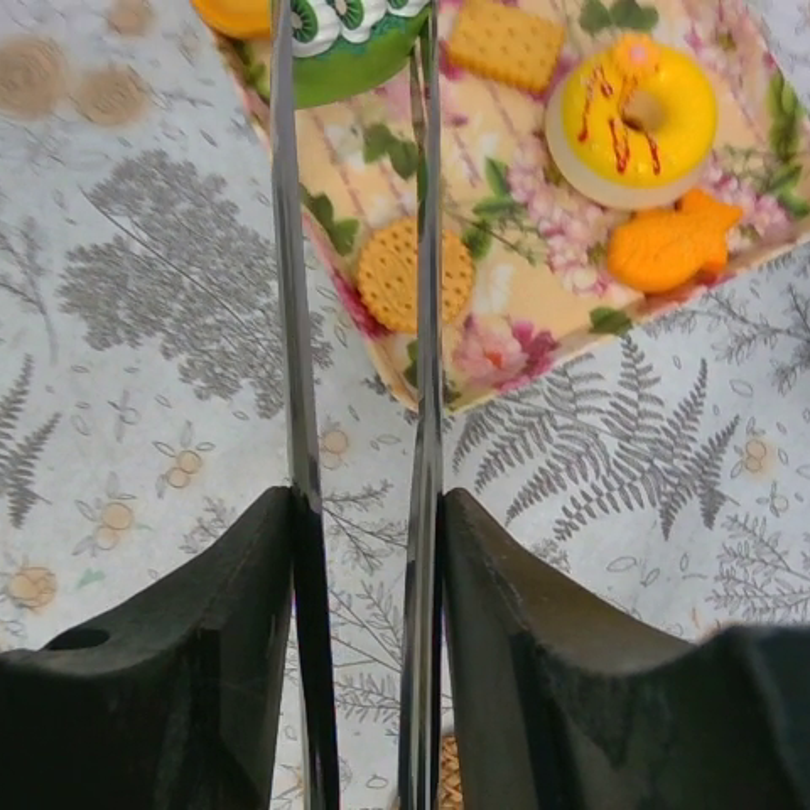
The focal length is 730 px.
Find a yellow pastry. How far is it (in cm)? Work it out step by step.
Pixel: (630, 118)
Edges: (594, 199), (669, 48)
Size in pixels = √((669 - 594)² + (199 - 48)²) = 169 px
Actual size ≈ 6.7 cm
Depth = focal length × actual size / size in pixels = 730 × 6.7 / 169 = 28.9 cm
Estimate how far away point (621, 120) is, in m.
0.287
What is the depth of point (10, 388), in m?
0.304
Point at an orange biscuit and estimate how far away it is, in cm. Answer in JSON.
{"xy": [387, 277], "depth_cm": 29.8}
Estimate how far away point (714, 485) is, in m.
0.306
